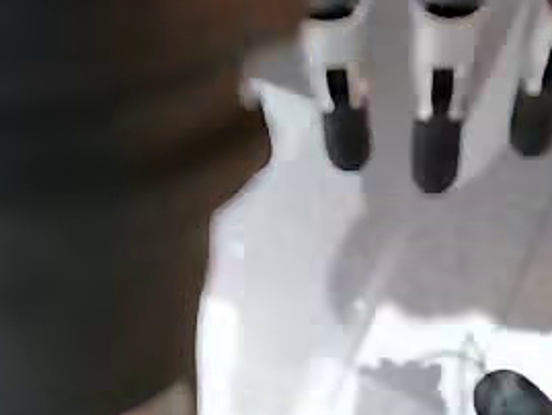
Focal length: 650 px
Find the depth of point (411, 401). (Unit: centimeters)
It's 56.0 centimetres away.
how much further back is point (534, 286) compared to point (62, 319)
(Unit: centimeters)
49.7 centimetres, approximately.
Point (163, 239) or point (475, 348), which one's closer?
That's point (163, 239).
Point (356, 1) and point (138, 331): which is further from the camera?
Point (356, 1) is deeper.
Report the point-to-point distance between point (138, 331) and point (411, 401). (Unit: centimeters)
Estimated: 53.4 centimetres.
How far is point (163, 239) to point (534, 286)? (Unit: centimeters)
Estimated: 55.7 centimetres.
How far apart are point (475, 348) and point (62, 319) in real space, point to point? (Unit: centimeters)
I get 54.6 centimetres.
